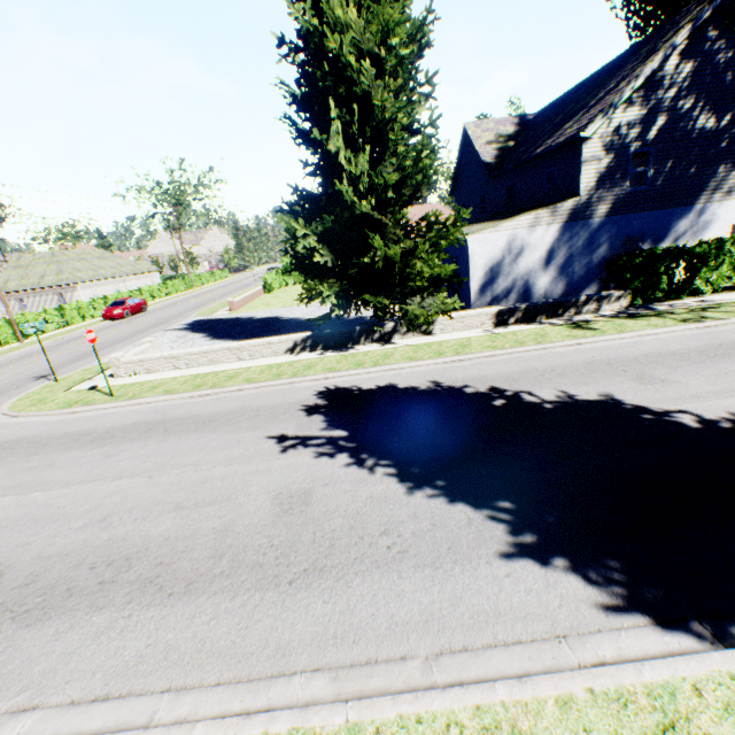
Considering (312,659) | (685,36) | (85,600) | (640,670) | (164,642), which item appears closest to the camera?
(640,670)

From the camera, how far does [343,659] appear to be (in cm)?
373

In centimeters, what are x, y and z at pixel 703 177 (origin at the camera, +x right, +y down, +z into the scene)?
(1487, -841, 1627)

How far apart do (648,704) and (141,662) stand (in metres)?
4.85

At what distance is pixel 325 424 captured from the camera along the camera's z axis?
863 centimetres

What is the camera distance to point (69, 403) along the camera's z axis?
12.2 meters

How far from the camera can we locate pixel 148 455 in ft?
27.3

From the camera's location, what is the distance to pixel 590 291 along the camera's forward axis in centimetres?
1770

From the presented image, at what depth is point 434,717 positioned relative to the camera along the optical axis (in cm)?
310

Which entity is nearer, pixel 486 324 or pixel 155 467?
pixel 155 467

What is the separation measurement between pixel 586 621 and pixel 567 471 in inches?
102

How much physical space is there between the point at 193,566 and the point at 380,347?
32.0ft

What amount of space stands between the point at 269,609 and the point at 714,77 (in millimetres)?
23852

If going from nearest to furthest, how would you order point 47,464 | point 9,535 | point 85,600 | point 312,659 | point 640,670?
point 640,670, point 312,659, point 85,600, point 9,535, point 47,464

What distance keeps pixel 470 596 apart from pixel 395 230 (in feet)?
39.2

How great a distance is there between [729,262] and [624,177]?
5424mm

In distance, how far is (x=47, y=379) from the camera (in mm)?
15906

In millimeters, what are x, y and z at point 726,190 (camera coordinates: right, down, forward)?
(16083, -7951, 16469)

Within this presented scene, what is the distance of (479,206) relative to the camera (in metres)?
28.6

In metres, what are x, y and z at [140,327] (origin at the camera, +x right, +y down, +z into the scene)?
(-16.40, -2.87, 26.58)

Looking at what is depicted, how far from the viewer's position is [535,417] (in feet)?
25.3

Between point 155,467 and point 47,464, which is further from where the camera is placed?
point 47,464

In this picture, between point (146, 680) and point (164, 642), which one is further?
point (164, 642)
